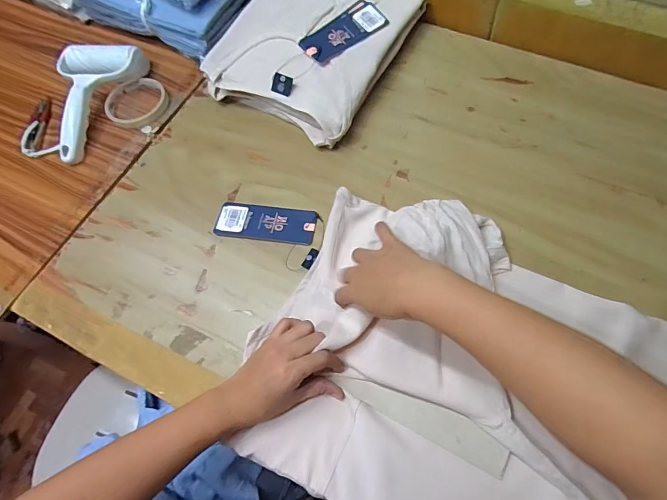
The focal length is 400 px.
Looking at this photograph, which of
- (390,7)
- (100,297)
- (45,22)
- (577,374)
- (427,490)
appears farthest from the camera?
(45,22)

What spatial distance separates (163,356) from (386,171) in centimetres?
33.0

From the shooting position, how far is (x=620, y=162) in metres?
0.450

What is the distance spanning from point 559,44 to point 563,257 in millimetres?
305

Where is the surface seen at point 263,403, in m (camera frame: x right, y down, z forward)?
(-0.061, 0.138, 0.365)

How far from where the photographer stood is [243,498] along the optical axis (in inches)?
18.11

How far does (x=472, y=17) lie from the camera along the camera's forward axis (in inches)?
21.71

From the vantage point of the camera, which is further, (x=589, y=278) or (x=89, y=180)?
(x=89, y=180)

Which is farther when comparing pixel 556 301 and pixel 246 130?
pixel 246 130

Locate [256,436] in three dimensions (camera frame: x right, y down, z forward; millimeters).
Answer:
(-73, 181, 396)

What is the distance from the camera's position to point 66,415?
937 mm

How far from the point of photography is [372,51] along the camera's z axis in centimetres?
51.4

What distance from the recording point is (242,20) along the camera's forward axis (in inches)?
21.26

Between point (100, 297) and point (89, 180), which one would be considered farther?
point (89, 180)

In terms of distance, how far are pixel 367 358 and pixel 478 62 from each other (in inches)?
17.31

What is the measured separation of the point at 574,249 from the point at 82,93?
0.662m

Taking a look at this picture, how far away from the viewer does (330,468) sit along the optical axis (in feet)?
1.226

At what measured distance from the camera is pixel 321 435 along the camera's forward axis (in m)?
0.390

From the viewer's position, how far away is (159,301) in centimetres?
46.2

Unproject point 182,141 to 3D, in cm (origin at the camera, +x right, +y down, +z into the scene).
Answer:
(-20.1, -14.7, 55.4)

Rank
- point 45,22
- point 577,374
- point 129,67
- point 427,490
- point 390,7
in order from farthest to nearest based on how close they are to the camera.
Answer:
1. point 45,22
2. point 129,67
3. point 390,7
4. point 427,490
5. point 577,374

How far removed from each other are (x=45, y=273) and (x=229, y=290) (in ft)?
0.733

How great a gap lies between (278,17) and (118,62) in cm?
23.5
